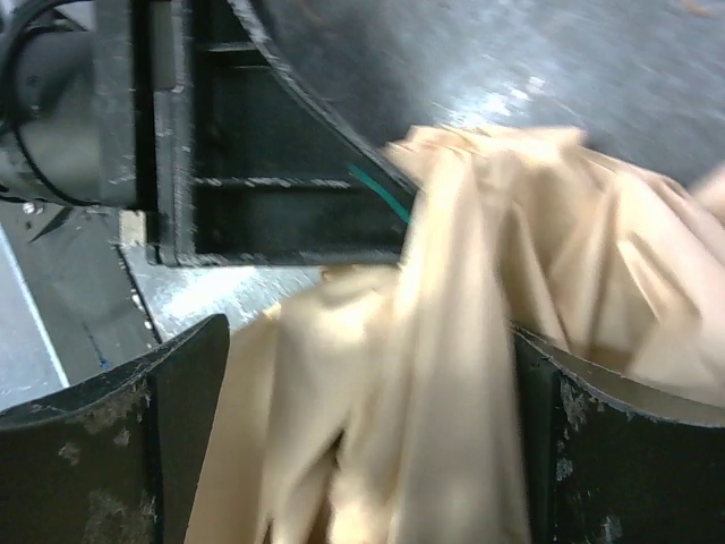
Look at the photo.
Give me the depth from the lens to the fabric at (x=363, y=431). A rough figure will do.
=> approximately 123 mm
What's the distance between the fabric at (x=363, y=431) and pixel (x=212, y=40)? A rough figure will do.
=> approximately 118 mm
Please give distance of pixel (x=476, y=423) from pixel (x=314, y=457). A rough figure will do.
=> approximately 50 mm
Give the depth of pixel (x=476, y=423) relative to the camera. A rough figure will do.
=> approximately 108 mm
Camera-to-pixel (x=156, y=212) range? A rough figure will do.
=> approximately 121 mm
